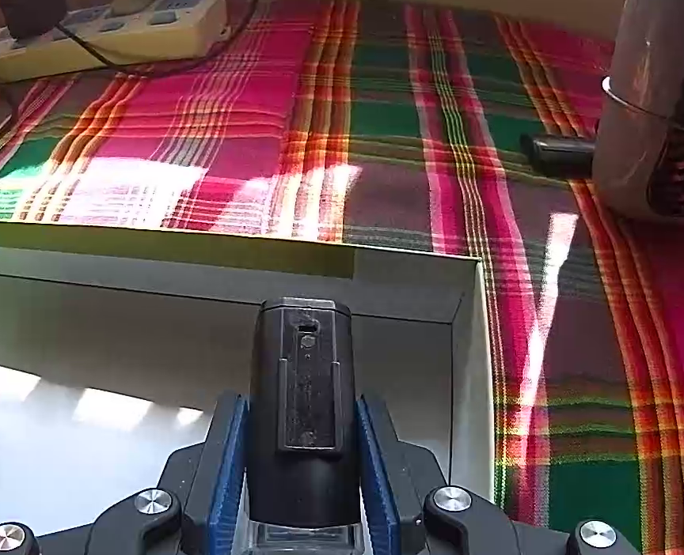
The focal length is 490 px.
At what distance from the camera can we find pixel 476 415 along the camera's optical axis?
0.397ft

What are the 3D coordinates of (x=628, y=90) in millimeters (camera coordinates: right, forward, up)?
(122, 168, 78)

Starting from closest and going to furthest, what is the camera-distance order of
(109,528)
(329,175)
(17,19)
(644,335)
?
(109,528) < (644,335) < (329,175) < (17,19)

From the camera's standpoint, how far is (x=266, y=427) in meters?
0.11

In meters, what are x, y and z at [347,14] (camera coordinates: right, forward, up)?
(0.009, 0.345, 0.207)

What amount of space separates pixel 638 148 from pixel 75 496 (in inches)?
9.74

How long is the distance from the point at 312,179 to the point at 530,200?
0.10 metres

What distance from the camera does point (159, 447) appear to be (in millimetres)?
137

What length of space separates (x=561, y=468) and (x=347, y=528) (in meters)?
0.08

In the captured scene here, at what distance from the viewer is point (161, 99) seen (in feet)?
0.85

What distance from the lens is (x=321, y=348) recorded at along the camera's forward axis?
12.0 centimetres

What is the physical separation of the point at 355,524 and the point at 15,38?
0.41 metres

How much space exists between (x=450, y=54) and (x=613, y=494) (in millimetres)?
284

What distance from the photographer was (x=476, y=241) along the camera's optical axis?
19.7 centimetres

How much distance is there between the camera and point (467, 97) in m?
0.27

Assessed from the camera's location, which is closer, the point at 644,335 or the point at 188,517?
the point at 188,517

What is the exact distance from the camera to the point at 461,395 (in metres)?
0.14

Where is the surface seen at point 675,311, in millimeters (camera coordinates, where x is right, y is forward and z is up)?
(147, 177, -14)

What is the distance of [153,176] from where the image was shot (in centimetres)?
21.3

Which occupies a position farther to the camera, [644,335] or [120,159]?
[120,159]

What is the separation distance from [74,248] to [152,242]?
3.5 cm

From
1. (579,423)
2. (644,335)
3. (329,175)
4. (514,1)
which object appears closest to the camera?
(579,423)

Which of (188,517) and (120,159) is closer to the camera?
(188,517)
